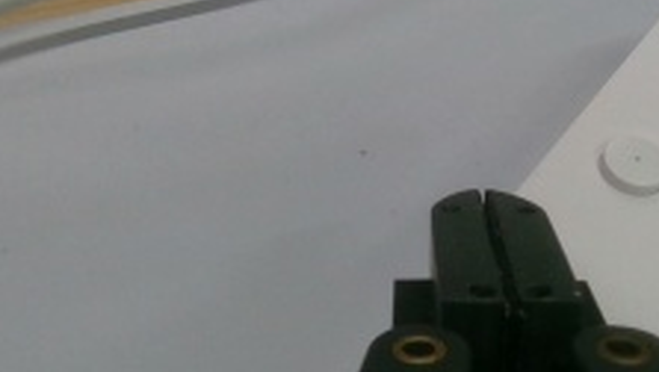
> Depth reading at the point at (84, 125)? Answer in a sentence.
The camera's distance to the point at (84, 125) comes out to 18.6cm.
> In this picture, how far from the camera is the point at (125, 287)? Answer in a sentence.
The camera's distance to the point at (125, 287) comes out to 15.2cm.
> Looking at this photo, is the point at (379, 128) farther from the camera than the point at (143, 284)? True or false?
True.
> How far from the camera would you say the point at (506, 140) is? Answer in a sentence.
From the viewpoint of this photo, the point at (506, 140) is 17.5cm away.
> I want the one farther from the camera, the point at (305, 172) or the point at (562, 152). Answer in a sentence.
Of the point at (305, 172) and the point at (562, 152), the more distant from the viewpoint is the point at (305, 172).
